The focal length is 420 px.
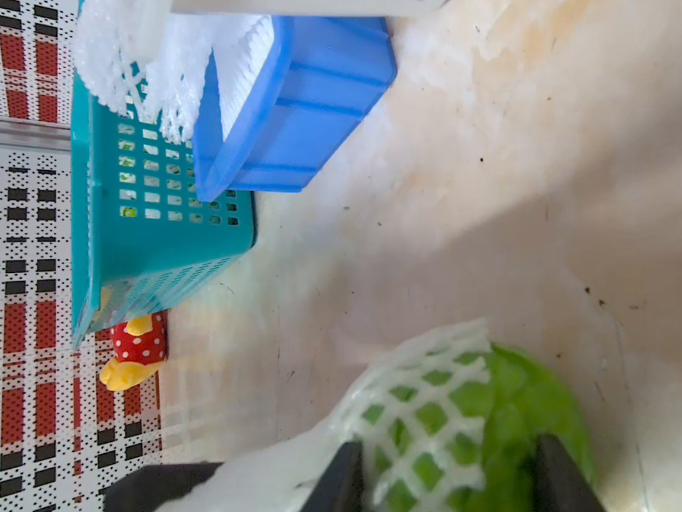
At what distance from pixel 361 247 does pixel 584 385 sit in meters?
0.13

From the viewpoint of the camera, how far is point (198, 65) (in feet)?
0.71

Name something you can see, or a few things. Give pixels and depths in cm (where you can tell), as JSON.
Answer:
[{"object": "custard apple", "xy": [532, 409], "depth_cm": 9.5}, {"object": "white foam net", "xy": [421, 421]}]

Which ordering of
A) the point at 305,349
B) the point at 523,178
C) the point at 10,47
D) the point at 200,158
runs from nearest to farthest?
1. the point at 523,178
2. the point at 200,158
3. the point at 305,349
4. the point at 10,47

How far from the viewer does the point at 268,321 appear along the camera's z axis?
1.147 ft

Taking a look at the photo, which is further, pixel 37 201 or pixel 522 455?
pixel 37 201

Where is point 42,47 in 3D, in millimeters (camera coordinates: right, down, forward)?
(-397, -271, 679)

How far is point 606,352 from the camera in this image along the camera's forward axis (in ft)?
0.37

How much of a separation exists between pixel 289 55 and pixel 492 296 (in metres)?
0.12

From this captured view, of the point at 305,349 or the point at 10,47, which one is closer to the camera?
the point at 305,349

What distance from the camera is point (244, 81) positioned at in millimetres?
242

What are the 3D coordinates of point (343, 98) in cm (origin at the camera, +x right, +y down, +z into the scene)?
(0.3, -7.1, 20.6)

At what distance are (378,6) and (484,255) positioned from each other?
95 mm

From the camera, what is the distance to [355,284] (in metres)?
0.24

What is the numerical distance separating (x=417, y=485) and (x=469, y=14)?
0.509 ft

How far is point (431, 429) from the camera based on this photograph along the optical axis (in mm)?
90

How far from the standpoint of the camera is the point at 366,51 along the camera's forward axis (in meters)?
0.19

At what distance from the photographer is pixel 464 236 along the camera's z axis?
0.16m
